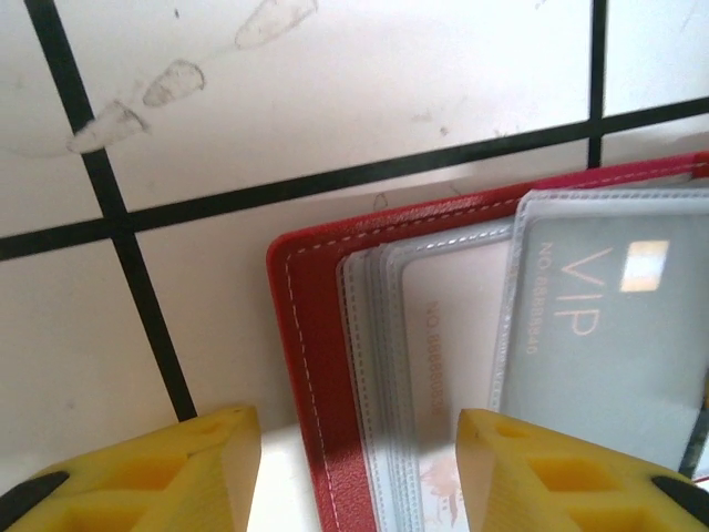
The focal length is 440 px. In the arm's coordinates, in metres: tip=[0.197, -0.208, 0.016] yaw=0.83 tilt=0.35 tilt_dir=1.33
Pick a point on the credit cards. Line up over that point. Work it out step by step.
Credit cards: at (620, 321)
Spot straight below the gripper: (356, 424)
Error right in the image ~ 0.058 m
Error up in the image ~ 0.021 m
Image right, in the arm's axes = (cos(yaw), sin(yaw)) = (cos(0.83), sin(0.83)) = (0.675, 0.738)
Image up, in the arm's axes = (-sin(yaw), cos(yaw)) = (-0.738, 0.675)
Move = error right * image right + error up * image up = 0.058 * (0.675, 0.738) + 0.021 * (-0.738, 0.675) = (0.024, 0.057) m
Goal = tip + move = (0.197, -0.208) + (0.024, 0.057) = (0.221, -0.151) m
Length of the move = sqrt(0.024**2 + 0.057**2) = 0.062 m
Lined up already (within 0.02 m)? 0.062 >= 0.02, so no
